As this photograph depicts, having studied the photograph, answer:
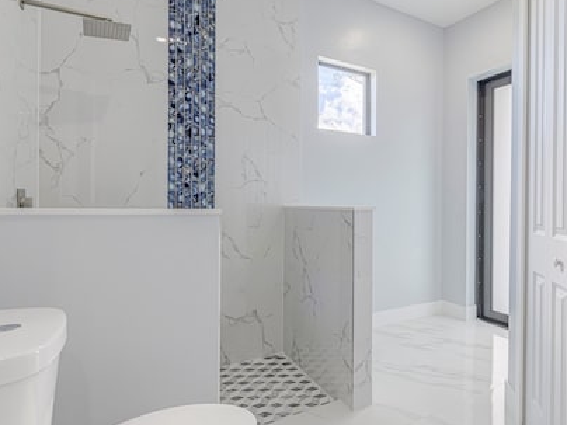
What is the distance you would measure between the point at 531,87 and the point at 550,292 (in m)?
0.91

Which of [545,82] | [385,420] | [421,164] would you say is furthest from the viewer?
[421,164]

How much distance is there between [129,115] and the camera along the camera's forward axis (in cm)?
246

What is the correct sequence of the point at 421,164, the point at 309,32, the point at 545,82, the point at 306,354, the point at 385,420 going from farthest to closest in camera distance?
the point at 421,164
the point at 309,32
the point at 306,354
the point at 385,420
the point at 545,82

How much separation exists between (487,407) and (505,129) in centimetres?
238

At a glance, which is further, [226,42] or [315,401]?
[226,42]

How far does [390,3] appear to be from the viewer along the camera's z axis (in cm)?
329

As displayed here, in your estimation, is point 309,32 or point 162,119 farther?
point 309,32

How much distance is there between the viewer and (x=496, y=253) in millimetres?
3361

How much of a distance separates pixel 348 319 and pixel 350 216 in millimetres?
523

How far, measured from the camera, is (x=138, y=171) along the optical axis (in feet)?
8.19

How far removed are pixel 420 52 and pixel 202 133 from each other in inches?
88.0

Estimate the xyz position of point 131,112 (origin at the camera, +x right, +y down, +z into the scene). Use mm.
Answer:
(-880, -591, 2465)

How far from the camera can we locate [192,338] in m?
1.59

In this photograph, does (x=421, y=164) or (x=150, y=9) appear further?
(x=421, y=164)

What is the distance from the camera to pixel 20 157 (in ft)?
6.41

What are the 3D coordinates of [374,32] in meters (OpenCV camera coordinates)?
(0.79, -1.54, 3.30)

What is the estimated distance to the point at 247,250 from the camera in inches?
109

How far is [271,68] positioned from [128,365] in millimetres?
2122

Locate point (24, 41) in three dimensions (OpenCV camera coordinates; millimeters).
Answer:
(-1187, -799, 2002)

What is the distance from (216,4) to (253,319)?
212 centimetres

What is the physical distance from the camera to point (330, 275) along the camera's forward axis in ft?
7.22

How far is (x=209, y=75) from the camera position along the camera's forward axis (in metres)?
2.63
